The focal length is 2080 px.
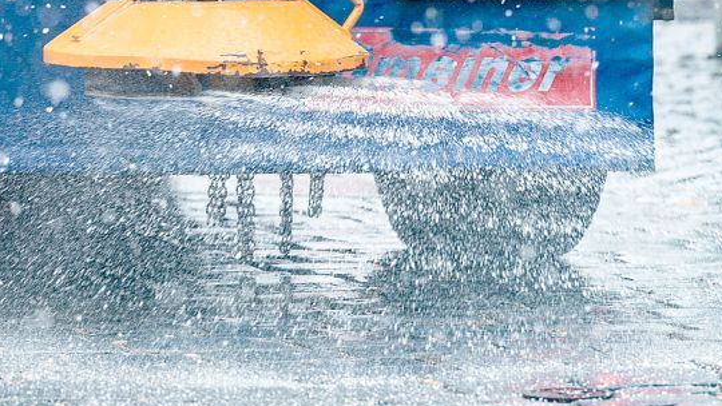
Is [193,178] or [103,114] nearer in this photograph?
[103,114]

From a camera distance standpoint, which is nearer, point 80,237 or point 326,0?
point 326,0

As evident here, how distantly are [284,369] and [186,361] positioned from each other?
287mm

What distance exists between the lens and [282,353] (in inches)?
216

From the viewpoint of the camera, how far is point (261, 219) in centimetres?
817

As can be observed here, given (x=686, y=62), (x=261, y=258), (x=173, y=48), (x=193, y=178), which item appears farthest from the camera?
(x=686, y=62)

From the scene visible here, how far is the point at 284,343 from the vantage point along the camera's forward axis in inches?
221

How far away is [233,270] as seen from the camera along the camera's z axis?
22.6 ft

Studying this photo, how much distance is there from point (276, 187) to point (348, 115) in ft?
9.61

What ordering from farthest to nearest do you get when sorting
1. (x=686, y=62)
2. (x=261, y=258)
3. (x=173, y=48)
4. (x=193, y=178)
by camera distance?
(x=686, y=62), (x=193, y=178), (x=261, y=258), (x=173, y=48)

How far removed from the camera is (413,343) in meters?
5.62

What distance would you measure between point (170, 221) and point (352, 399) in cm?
340

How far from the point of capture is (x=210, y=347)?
557cm

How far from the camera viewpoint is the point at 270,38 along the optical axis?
5.94 metres

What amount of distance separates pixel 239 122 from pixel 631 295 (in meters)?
1.33

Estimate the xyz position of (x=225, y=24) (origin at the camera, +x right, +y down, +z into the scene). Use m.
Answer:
(-0.39, -0.51, 5.91)

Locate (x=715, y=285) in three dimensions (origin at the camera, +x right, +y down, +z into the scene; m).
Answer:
(1.13, 0.26, 6.64)

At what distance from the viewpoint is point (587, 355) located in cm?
544

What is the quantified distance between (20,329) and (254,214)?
2121 mm

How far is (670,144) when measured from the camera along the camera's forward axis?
1039 centimetres

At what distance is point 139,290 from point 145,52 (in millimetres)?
976

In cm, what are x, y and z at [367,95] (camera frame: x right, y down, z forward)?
(2, -32, 628)
